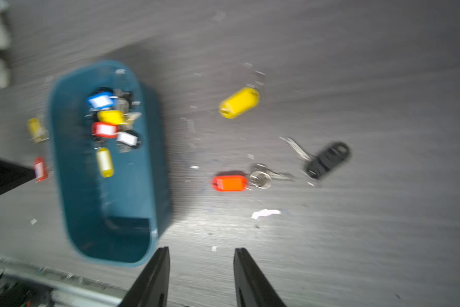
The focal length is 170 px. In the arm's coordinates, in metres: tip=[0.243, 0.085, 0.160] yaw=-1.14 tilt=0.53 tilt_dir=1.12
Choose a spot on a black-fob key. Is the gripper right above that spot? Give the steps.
Black-fob key: pixel (335, 154)
Spot straight below the gripper: (247, 189)
Error right in the picture ≈ 0.097 m
Error up in the picture ≈ 0.047 m
Picture right, in the arm's axes = (cos(yaw), sin(yaw)) = (cos(-1.14), sin(-1.14)) = (0.418, -0.909)
Picture up, in the arm's axes = (-sin(yaw), cos(yaw)) = (0.909, 0.418)
Move = error right * picture right + error up * picture up = 0.097 * (0.418, -0.909) + 0.047 * (0.909, 0.418) = (0.083, -0.069) m
Target = tip + move = (0.243, 0.085) + (0.083, -0.069) = (0.326, 0.016) m
Distance to move = sqrt(0.083^2 + (-0.069)^2) = 0.108 m
Lined up (within 0.02 m)? 0.108 >= 0.02, so no
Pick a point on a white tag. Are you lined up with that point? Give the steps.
White tag: pixel (129, 139)
Spot straight below the gripper: (247, 189)
Error right in the picture ≈ -0.184 m
Error up in the picture ≈ 0.062 m
Picture right, in the arm's axes = (cos(yaw), sin(yaw)) = (cos(-1.14), sin(-1.14)) = (0.418, -0.909)
Picture up, in the arm's axes = (-sin(yaw), cos(yaw)) = (0.909, 0.418)
Move = error right * picture right + error up * picture up = -0.184 * (0.418, -0.909) + 0.062 * (0.909, 0.418) = (-0.021, 0.193) m
Target = tip + move = (0.243, 0.085) + (-0.021, 0.193) = (0.222, 0.278) m
Distance to move = sqrt((-0.021)^2 + 0.193^2) = 0.194 m
Lined up (within 0.02 m)? 0.194 >= 0.02, so no
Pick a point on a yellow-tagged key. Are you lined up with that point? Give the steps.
Yellow-tagged key: pixel (112, 117)
Spot straight below the gripper: (247, 189)
Error right in the picture ≈ -0.207 m
Error up in the picture ≈ 0.095 m
Picture right, in the arm's axes = (cos(yaw), sin(yaw)) = (cos(-1.14), sin(-1.14)) = (0.418, -0.909)
Picture up, in the arm's axes = (-sin(yaw), cos(yaw)) = (0.909, 0.418)
Move = error right * picture right + error up * picture up = -0.207 * (0.418, -0.909) + 0.095 * (0.909, 0.418) = (0.000, 0.228) m
Target = tip + move = (0.243, 0.085) + (0.000, 0.228) = (0.243, 0.313) m
Distance to move = sqrt(0.000^2 + 0.228^2) = 0.228 m
Lined up (within 0.02 m)? 0.228 >= 0.02, so no
